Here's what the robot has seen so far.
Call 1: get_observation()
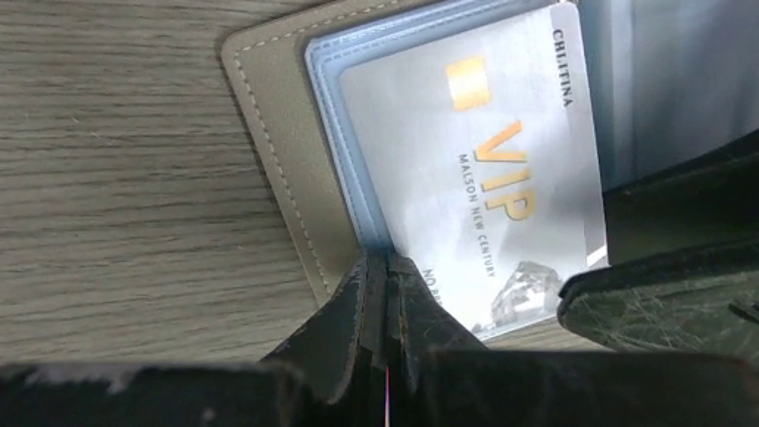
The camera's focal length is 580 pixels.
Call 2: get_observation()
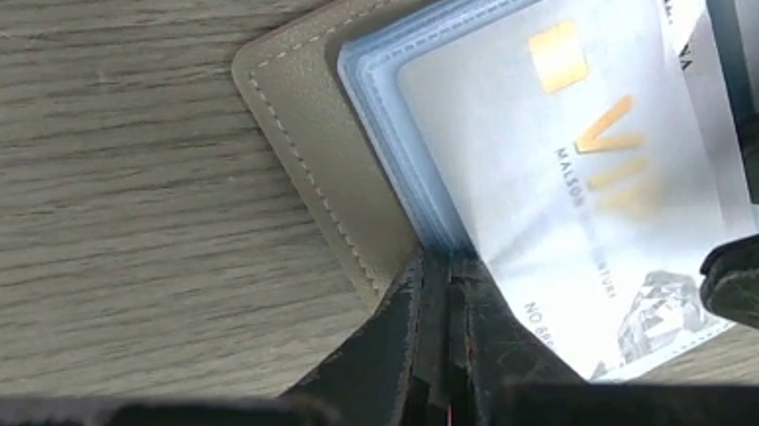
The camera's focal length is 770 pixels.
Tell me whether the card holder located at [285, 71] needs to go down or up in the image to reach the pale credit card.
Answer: down
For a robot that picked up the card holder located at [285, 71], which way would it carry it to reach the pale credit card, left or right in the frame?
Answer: right
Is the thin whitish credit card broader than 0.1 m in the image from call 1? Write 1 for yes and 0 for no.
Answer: 0
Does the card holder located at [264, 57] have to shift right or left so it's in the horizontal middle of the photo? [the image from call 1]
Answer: right
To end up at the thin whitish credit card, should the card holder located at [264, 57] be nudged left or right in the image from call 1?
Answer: right
